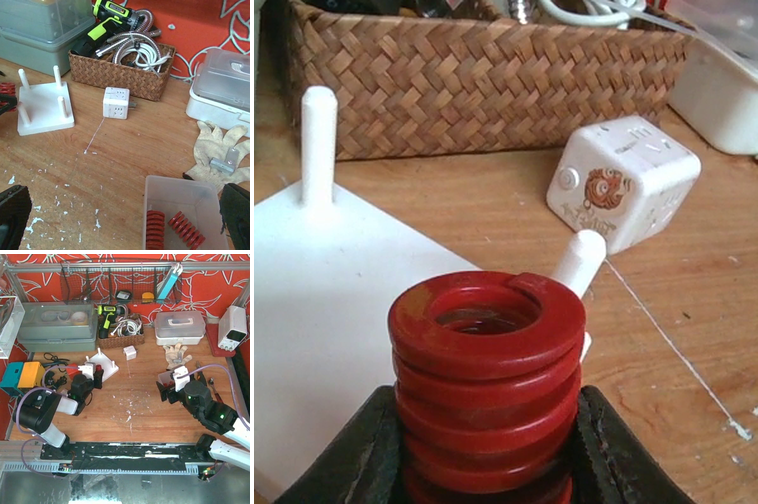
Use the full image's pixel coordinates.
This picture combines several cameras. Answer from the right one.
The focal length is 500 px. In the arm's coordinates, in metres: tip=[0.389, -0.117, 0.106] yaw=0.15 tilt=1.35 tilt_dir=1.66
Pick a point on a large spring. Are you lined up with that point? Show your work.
Large spring: pixel (489, 364)
Where the gripper would land if lowered straight down: (489, 410)
Gap right in the image ≈ -0.007 m
Gap up in the image ≈ -0.012 m, after correcting for the viewing angle (in raw pixels, the point is above the landing spot)
Image right, in the arm's axes = (cos(yaw), sin(yaw)) = (cos(0.15), sin(0.15)) = (0.989, 0.149)
Image up, in the arm's axes = (-sin(yaw), cos(yaw)) = (-0.149, 0.989)
Move = gap right × image right + gap up × image up = -0.007 × (0.989, 0.149) + (-0.012) × (-0.149, 0.989) = (-0.005, -0.013) m
Goal = tip + move = (0.389, -0.117) + (-0.005, -0.013) = (0.384, -0.130) m
Length of the move = √((-0.005)² + (-0.013)²) = 0.014 m
Lined up (within 0.02 m)? 0.014 < 0.02, so yes
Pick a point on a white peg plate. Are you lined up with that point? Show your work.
White peg plate: pixel (300, 294)
Where the gripper would land if lowered straight down: (489, 410)
Gap right in the image ≈ -0.060 m
Gap up in the image ≈ 0.084 m
Image right, in the arm's axes = (cos(yaw), sin(yaw)) = (cos(0.15), sin(0.15)) = (0.989, 0.149)
Image up, in the arm's axes = (-sin(yaw), cos(yaw)) = (-0.149, 0.989)
Move = gap right × image right + gap up × image up = -0.060 × (0.989, 0.149) + 0.084 × (-0.149, 0.989) = (-0.072, 0.074) m
Goal = tip + move = (0.389, -0.117) + (-0.072, 0.074) = (0.317, -0.043) m
Length of the move = √((-0.072)² + 0.074²) = 0.103 m
Lined up (within 0.02 m)? 0.103 ≥ 0.02, so no
